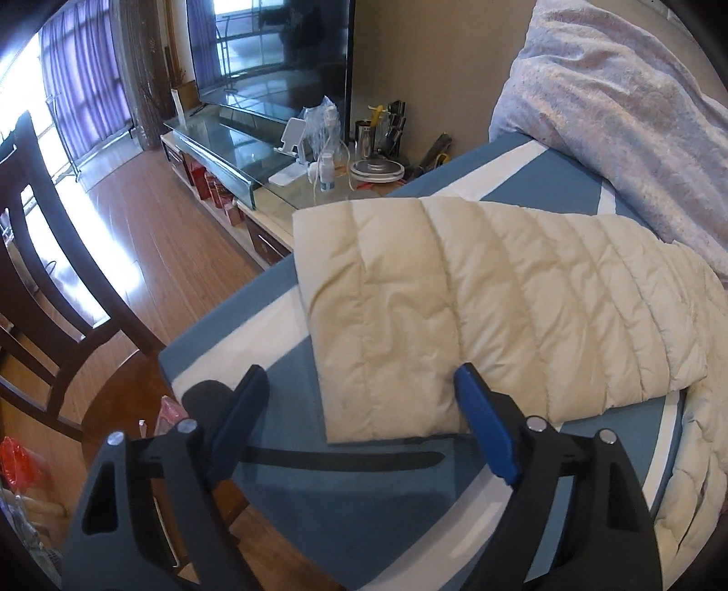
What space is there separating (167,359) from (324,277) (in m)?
0.10

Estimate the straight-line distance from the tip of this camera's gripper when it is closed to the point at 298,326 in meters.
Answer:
0.04

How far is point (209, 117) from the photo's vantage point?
1099 millimetres

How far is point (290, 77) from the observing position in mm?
623

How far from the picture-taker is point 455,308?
126 mm

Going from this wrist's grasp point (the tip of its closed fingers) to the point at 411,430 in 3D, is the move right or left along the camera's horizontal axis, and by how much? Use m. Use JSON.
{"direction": "right", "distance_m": 0.019}

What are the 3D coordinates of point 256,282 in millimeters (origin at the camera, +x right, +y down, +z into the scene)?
(-60, -8, 150)

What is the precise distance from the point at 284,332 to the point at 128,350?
1.18 metres

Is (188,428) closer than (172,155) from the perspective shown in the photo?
Yes

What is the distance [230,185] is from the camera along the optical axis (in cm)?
78.4

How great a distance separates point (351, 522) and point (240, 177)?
0.85 meters

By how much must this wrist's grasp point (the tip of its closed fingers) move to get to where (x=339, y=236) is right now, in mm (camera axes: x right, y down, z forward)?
(-12, -67, 15)

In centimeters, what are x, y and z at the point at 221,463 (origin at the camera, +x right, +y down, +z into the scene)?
(-4.2, 4.9, 6.4)

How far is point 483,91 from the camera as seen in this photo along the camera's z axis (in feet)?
1.52

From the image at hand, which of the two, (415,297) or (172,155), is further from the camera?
(172,155)

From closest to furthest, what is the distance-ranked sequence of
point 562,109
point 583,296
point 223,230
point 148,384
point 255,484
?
1. point 255,484
2. point 583,296
3. point 562,109
4. point 148,384
5. point 223,230

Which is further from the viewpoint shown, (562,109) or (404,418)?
(562,109)

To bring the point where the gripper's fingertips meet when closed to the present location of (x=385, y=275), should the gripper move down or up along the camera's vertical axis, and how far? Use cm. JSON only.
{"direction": "up", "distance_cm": 4.5}

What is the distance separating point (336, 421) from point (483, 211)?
0.16 meters

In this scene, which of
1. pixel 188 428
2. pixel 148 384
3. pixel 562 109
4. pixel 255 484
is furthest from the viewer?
pixel 148 384

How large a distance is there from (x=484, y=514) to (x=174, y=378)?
0.538 feet

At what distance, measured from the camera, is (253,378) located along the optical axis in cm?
10.3

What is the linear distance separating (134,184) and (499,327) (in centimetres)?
253.0

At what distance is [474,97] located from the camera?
1.614 feet

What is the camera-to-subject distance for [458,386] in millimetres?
105

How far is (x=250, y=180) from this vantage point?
70.2 centimetres

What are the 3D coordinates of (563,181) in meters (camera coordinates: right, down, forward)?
(0.246, -0.142, 0.255)
